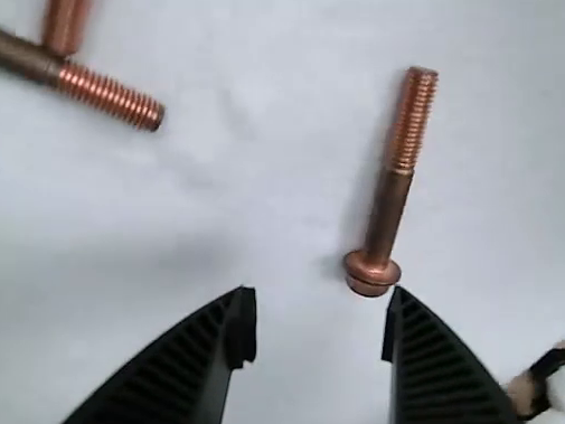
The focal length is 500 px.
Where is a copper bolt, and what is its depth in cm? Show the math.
Position in the image: (392, 182)
Edges: (365, 296), (411, 67)
Apparent size = sqrt((411 - 365)^2 + (296 - 67)^2) = 234 px
Actual size: about 7.9 cm
Distance = focal length * actual size / apparent size = 500 * 7.9 / 234 = 16.9 cm
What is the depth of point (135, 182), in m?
0.156
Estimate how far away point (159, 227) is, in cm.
16.5
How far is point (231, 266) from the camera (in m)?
0.178
